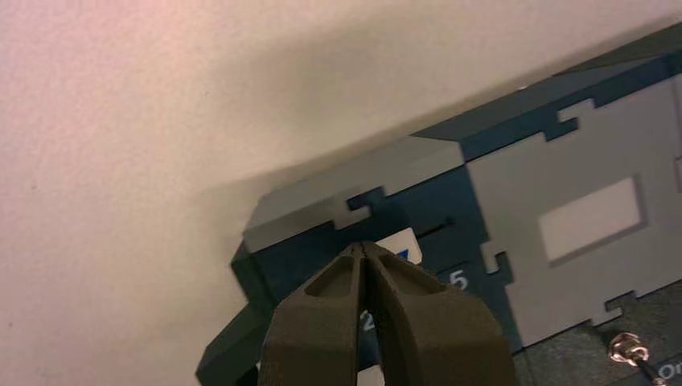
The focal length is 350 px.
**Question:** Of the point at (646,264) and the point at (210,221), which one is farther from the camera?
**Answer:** point at (210,221)

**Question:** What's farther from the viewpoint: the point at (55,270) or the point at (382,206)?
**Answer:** point at (55,270)

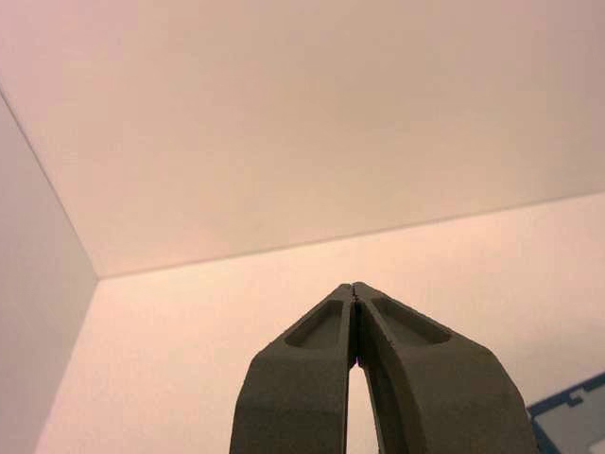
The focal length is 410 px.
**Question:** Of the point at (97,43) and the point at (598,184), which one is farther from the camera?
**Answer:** point at (598,184)

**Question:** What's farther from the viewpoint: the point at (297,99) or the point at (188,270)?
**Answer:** point at (188,270)

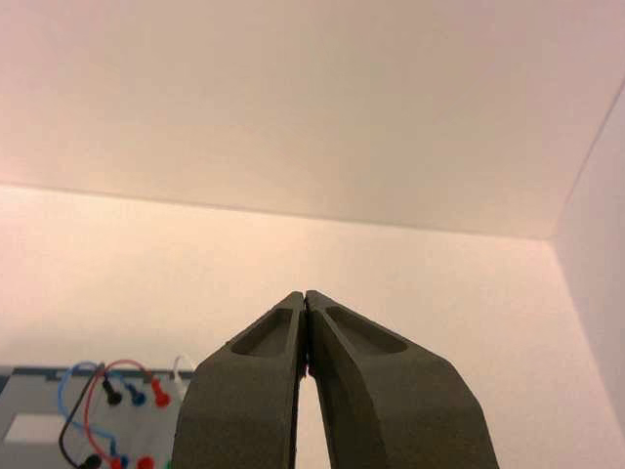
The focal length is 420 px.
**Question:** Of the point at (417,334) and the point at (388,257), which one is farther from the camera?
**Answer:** point at (388,257)

